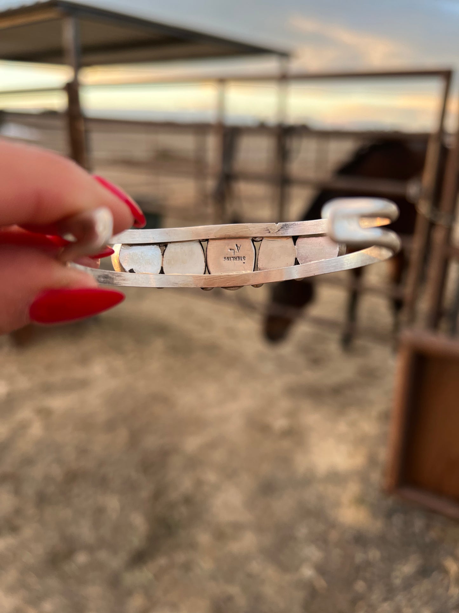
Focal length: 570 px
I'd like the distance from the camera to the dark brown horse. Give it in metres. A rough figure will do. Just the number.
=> 3.5
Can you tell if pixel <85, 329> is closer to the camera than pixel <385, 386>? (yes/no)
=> No
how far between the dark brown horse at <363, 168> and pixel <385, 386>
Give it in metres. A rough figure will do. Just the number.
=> 1.3
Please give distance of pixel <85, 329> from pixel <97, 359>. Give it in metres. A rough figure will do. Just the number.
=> 0.6
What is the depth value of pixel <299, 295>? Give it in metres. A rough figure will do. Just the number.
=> 3.5
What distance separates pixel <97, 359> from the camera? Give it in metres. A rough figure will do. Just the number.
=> 3.5
